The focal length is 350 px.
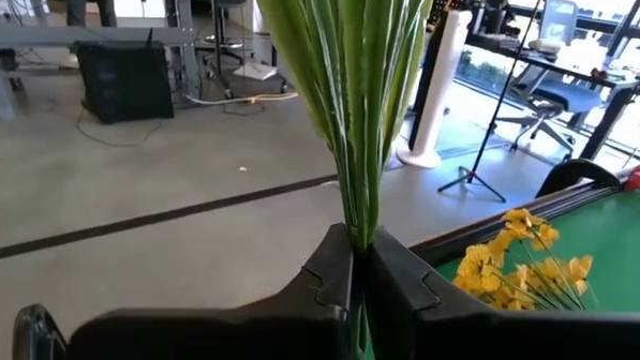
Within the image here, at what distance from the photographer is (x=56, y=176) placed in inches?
69.89

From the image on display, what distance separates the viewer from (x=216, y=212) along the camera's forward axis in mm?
1649

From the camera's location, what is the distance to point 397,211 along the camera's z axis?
193.7 centimetres

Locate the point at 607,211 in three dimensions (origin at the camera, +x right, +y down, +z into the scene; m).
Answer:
(0.376, 0.041, 0.442)

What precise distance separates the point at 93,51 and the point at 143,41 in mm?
346

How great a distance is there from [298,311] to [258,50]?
3.87m

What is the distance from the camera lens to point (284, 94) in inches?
116.30

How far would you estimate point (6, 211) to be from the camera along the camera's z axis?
1525mm

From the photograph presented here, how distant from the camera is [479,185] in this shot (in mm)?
2266

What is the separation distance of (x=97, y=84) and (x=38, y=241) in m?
1.17

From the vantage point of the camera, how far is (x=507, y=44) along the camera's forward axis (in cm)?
202.8

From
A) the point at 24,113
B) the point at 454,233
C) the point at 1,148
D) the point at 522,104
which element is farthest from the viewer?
the point at 522,104

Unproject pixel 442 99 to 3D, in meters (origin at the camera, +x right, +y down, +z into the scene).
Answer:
(0.799, -0.528, 2.252)

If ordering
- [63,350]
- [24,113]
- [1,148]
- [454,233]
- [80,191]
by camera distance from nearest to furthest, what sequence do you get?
[63,350], [454,233], [80,191], [1,148], [24,113]

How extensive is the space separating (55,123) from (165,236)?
1.43m

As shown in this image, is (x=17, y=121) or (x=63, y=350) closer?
(x=63, y=350)

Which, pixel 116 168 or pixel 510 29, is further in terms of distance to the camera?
pixel 510 29

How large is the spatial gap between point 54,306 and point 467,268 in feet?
4.55

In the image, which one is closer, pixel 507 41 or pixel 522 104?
pixel 507 41

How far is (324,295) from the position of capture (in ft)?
0.21

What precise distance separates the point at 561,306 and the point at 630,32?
11.395 ft

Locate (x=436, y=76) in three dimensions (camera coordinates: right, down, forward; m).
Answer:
(0.733, -0.648, 2.161)

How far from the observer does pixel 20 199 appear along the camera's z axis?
5.253 feet
